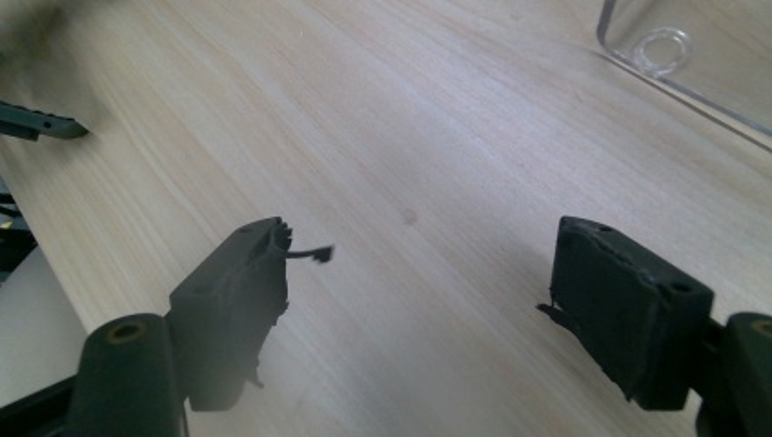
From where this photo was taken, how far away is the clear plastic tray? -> 12.3 cm.
